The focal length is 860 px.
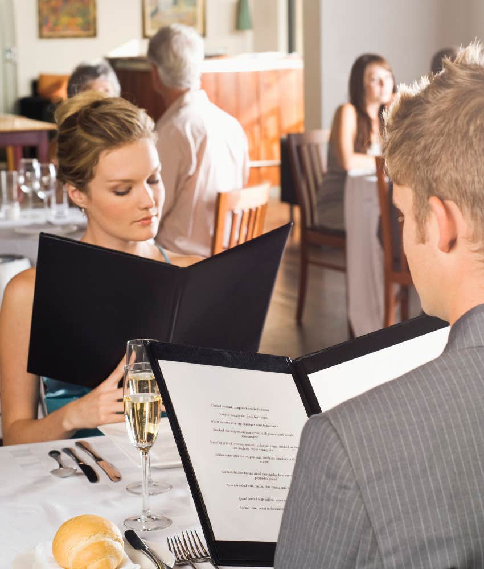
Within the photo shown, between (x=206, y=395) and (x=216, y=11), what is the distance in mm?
11033

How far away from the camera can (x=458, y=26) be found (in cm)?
598

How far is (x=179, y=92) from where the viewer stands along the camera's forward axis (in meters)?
3.67

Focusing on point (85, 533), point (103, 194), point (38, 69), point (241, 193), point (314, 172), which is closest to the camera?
point (85, 533)

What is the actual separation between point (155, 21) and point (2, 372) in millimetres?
10298

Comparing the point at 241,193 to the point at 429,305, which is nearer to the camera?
the point at 429,305

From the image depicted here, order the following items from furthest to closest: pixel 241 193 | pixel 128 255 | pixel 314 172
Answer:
pixel 314 172, pixel 241 193, pixel 128 255

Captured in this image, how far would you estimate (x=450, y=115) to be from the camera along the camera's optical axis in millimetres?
721

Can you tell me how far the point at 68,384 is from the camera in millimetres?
1780

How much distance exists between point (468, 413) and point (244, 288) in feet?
2.82

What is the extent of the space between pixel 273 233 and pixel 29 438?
0.62m

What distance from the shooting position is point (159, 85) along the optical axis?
3.75 m

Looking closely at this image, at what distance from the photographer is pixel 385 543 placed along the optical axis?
62cm

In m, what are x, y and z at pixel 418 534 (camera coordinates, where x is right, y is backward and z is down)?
(0.13, -0.63, 0.18)

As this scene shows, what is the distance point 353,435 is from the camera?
619mm

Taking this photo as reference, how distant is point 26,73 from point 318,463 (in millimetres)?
11182

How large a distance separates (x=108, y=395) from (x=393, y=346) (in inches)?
22.6

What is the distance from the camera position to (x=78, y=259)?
140cm

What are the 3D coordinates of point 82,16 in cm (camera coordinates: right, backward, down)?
(-208, -1119, -348)

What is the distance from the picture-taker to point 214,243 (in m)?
3.33

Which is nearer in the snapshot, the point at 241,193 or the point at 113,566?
the point at 113,566

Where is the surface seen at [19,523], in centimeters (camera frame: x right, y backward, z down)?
(-28, -109, 30)

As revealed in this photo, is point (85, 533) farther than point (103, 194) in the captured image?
No
